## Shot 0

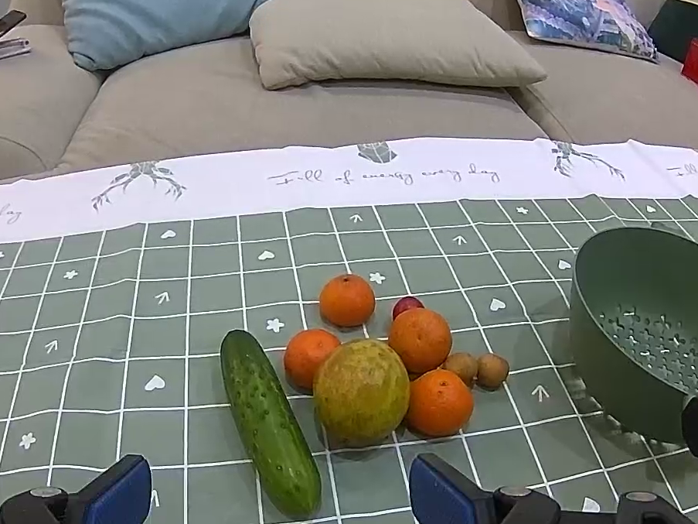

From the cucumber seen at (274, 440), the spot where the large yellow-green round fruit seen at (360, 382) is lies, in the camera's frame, 2.1 inches right, 1.4 inches up and 0.0 inches back.
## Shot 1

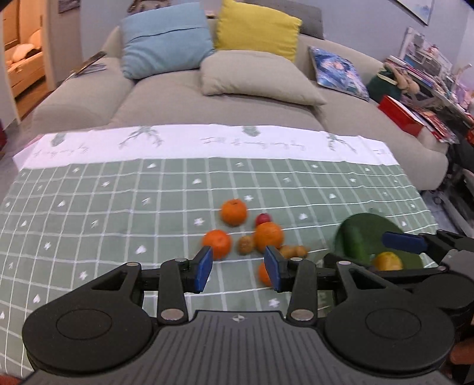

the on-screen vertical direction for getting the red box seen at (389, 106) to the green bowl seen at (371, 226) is down
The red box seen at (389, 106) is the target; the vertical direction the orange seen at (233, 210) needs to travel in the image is up.
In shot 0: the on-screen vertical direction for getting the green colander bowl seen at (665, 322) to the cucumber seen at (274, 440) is down
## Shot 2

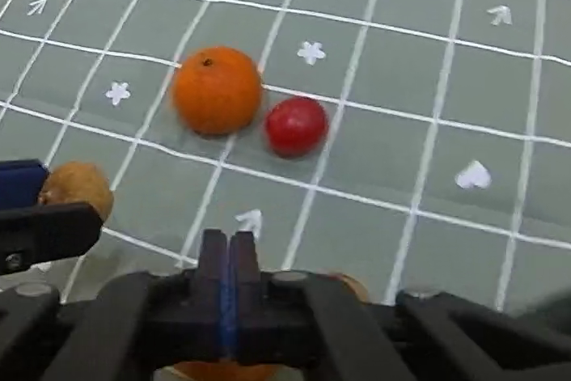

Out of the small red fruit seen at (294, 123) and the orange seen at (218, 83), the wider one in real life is the orange.
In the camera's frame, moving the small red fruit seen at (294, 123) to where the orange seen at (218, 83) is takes 1.4 inches left, 0.7 inches up and 0.3 inches forward.
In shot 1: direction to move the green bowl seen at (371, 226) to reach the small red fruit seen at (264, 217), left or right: left
